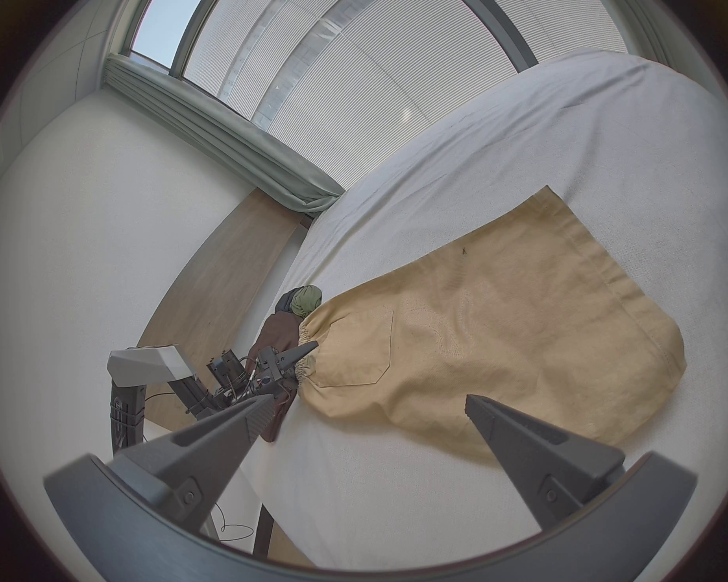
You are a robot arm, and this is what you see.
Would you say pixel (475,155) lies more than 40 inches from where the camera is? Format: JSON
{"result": false}
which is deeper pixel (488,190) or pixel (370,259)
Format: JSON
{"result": "pixel (370,259)"}
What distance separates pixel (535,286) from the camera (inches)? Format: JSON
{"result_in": 6.6}
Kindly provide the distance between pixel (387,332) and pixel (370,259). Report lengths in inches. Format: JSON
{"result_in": 9.3}
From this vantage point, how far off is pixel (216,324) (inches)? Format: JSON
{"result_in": 32.7}
